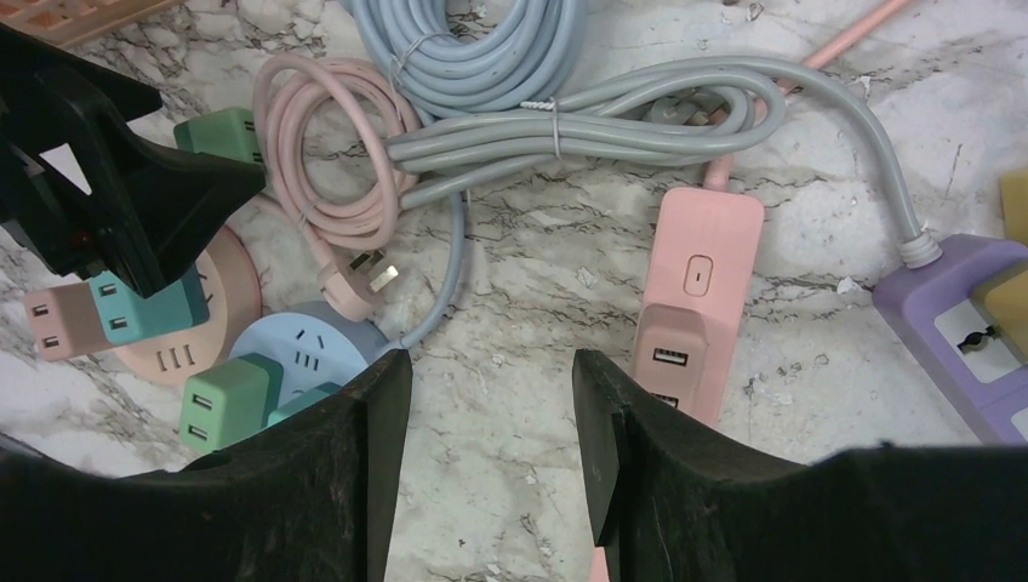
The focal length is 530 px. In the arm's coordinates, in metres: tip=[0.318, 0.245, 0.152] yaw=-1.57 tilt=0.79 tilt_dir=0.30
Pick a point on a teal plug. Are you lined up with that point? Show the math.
Teal plug: pixel (137, 318)
Going straight down, the gripper lands at: (574, 297)
Gap right in the picture ~ -0.215 m
Gap up in the picture ~ -0.009 m
Picture right, in the arm's axes = (cos(yaw), sin(yaw)) = (cos(-1.57), sin(-1.57)) = (0.001, -1.000)
Picture up, in the arm's axes = (-sin(yaw), cos(yaw)) = (1.000, 0.001)
Move = gap right * picture right + gap up * picture up = -0.215 * (0.001, -1.000) + (-0.009) * (1.000, 0.001) = (-0.009, 0.215) m
New position = tip + move = (0.318, 0.245) + (-0.009, 0.215) = (0.309, 0.460) m
Distance to move = sqrt((-0.009)**2 + 0.215**2) = 0.215 m
Lined up (within 0.02 m)? 0.215 >= 0.02, so no
